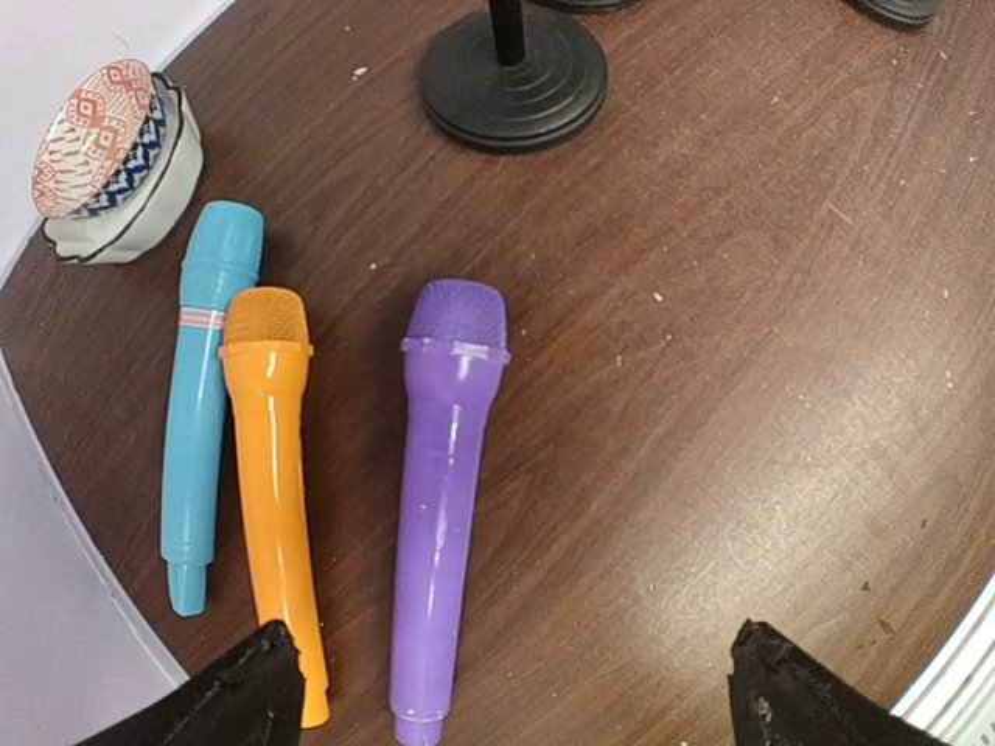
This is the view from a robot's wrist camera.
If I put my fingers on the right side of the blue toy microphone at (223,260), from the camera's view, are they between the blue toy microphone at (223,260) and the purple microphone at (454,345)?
Yes
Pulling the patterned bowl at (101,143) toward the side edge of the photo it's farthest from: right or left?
Right
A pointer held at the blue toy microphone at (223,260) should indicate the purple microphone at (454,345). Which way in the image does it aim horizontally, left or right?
Right
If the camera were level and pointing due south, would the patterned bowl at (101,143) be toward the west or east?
East
